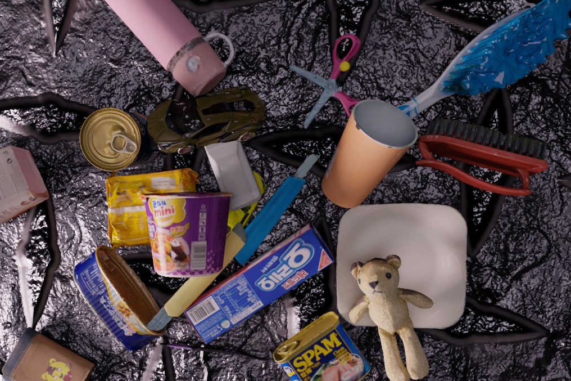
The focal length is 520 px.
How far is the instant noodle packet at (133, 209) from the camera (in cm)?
70.6
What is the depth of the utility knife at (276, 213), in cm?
69.5
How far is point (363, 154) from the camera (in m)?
0.58
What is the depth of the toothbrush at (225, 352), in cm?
72.6
